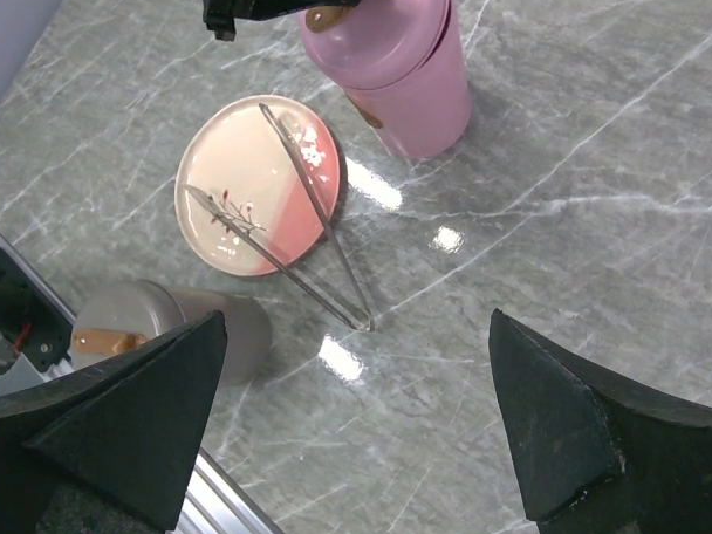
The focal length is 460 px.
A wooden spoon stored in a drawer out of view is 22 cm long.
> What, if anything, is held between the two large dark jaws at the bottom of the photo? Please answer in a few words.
Nothing is held
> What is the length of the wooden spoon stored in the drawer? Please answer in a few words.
22 cm
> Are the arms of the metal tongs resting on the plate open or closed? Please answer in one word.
Open
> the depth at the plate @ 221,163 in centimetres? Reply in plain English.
54.8 centimetres or so.
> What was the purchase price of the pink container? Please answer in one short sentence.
The price of the pink container cannot be determined from the photo.
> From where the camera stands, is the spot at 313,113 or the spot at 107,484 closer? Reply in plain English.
Pretty sure it's the spot at 107,484.
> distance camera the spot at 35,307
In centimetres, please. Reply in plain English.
Depth: 61.2 centimetres.
